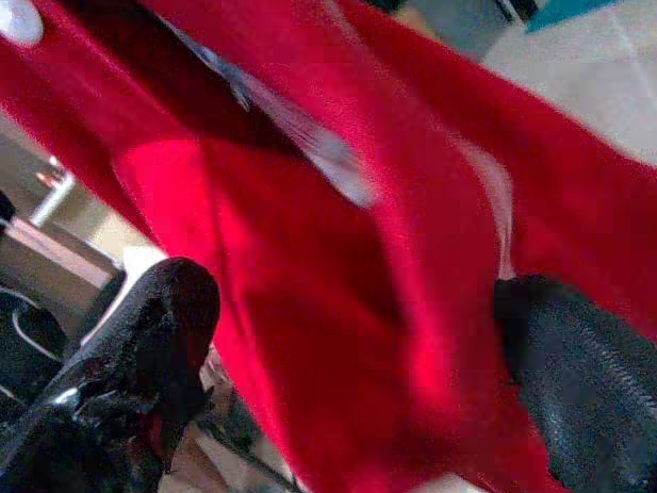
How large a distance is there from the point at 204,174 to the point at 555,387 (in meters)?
0.119

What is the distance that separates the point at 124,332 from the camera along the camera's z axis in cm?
6.6

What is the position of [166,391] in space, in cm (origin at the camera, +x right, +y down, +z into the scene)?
(-2.6, 2.4, 6.9)

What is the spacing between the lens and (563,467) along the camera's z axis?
0.071 m

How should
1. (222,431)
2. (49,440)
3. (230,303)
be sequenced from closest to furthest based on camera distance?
(49,440)
(230,303)
(222,431)

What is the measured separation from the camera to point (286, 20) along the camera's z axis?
6.9 cm

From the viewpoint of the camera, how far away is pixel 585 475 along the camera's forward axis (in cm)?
6.7

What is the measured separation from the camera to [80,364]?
0.062 meters

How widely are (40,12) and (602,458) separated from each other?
0.170 m

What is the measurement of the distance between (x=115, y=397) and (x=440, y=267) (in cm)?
6.0

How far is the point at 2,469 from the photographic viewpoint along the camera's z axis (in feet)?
0.162

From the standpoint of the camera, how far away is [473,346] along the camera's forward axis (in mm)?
87

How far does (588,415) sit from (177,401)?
0.218 feet

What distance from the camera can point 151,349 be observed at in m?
0.068

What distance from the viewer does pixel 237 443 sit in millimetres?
834

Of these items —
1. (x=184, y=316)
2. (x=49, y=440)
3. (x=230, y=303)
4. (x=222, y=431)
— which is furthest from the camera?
(x=222, y=431)

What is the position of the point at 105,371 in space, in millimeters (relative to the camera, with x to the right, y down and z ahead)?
(-32, 18, 61)

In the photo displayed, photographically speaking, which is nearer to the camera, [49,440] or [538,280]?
[49,440]

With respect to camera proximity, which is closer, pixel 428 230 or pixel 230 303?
pixel 428 230

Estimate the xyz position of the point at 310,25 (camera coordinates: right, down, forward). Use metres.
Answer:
(-0.003, -0.035, 0.067)

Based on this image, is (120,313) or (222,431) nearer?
(120,313)

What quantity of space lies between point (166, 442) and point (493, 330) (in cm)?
6.5
